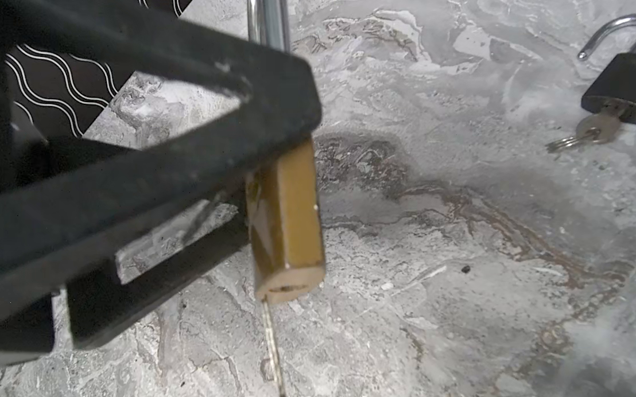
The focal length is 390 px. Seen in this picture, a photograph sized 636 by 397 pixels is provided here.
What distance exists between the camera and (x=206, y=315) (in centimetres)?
24.8

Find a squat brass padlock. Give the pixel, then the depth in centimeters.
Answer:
(290,216), 7.8 centimeters

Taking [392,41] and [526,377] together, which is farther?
[392,41]

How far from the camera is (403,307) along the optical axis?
0.192 m

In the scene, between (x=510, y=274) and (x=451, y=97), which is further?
(x=451, y=97)

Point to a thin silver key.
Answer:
(276, 360)

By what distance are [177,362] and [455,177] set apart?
0.661 feet

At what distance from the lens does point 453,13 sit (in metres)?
0.298

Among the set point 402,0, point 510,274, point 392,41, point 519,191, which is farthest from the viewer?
point 402,0

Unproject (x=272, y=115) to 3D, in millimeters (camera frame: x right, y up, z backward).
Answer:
(-9, 15, -78)

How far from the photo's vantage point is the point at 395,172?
0.242 meters

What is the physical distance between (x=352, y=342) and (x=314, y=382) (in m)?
0.027

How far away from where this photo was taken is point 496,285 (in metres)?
0.178

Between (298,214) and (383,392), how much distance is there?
13.0 centimetres

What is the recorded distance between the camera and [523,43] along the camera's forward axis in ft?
0.824

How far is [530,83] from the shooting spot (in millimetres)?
233

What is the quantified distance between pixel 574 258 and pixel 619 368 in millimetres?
44

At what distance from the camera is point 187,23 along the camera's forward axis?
0.259 ft

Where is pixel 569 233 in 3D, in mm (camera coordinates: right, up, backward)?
(112, -16, -178)

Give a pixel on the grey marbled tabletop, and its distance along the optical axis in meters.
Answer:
(541, 384), 0.150 meters
